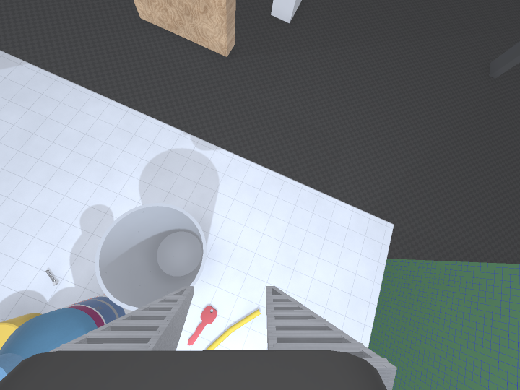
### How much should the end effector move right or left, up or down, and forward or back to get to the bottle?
Left 13.7 cm; down 6.3 cm; forward 3.2 cm.

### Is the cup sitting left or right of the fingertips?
Left.

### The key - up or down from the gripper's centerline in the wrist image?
Down.

